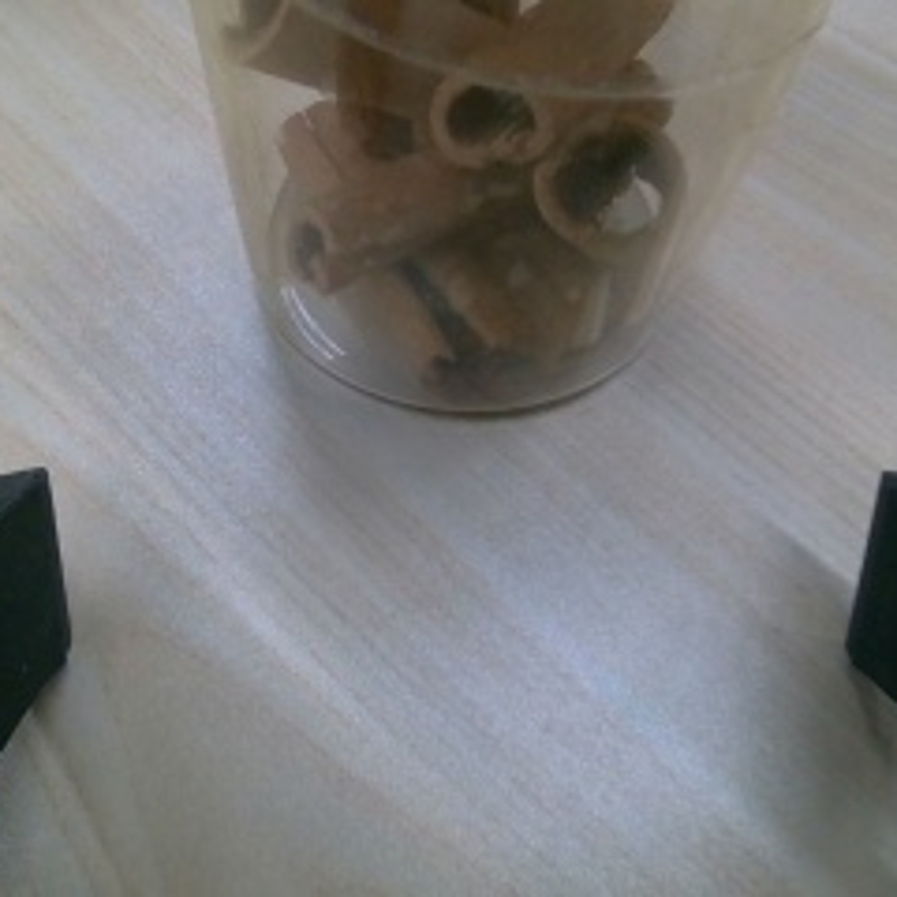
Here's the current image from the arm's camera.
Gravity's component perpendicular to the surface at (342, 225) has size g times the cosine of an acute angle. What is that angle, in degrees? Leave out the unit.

87

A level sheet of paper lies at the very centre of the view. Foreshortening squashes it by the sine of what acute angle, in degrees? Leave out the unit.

62

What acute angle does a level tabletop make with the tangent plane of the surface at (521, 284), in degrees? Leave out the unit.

82

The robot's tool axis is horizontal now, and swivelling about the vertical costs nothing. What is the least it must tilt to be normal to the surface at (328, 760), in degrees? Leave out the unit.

90

